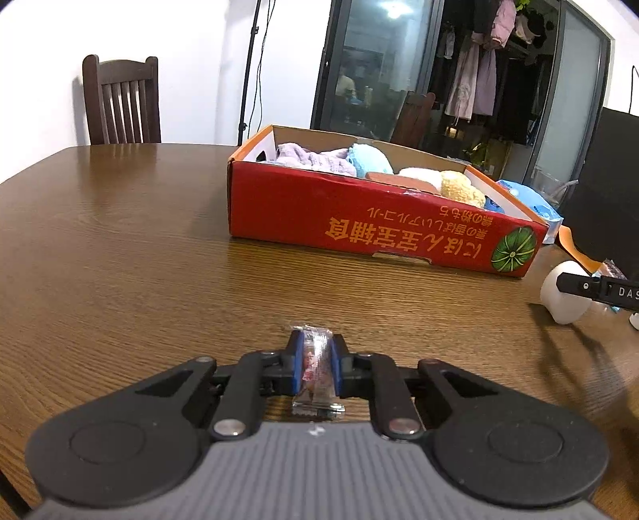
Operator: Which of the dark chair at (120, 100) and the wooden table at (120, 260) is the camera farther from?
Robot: the dark chair
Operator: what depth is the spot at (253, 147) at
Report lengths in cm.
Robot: roughly 28.5 cm
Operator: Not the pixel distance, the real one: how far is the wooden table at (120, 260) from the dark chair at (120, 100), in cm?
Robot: roughly 76.3 cm
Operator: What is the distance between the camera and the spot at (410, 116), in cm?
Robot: roughly 138.9 cm
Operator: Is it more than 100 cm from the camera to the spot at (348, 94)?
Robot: yes
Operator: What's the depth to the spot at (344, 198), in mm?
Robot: roughly 234 mm
